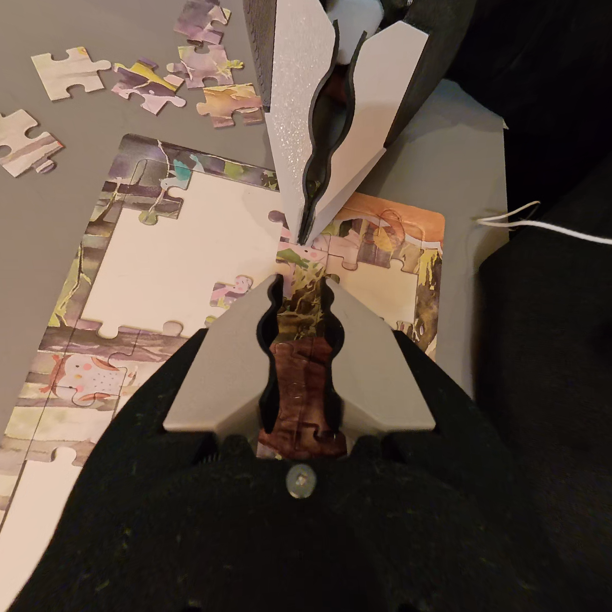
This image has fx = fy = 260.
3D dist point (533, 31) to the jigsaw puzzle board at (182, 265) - 275mm.
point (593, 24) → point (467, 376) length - 240mm.
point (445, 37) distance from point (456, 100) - 133mm.
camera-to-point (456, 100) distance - 207mm.
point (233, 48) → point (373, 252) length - 178mm.
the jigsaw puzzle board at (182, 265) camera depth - 150mm.
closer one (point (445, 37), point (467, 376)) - Point (445, 37).
